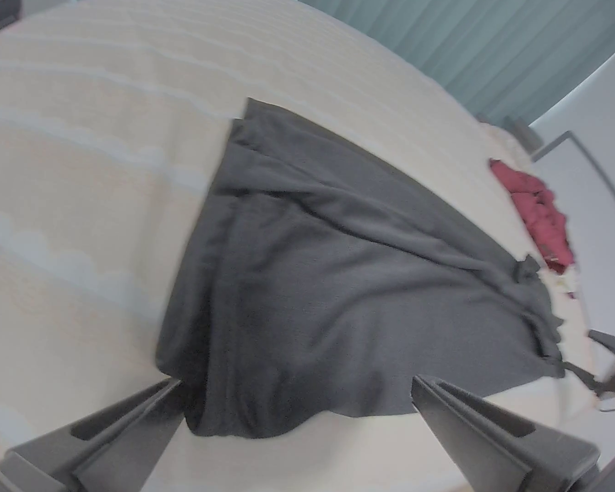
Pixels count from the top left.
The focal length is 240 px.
The surface at column 258, row 316 — depth?
A: 0.9 in B: 4.3 in C: 9.1 in D: 2.0 in
-> B
The surface at column 315, row 325 — depth?
A: 4.8 in B: 2.6 in
-> A
The surface at column 323, row 81 — depth?
A: 11.6 in B: 7.4 in
-> A
The surface at column 438, row 187 — depth?
A: 11.7 in B: 6.4 in
-> A
The surface at column 235, row 56 — depth?
A: 9.3 in B: 19.7 in
-> A
The surface at column 364, row 334 — depth?
A: 3.0 in B: 5.3 in
-> B
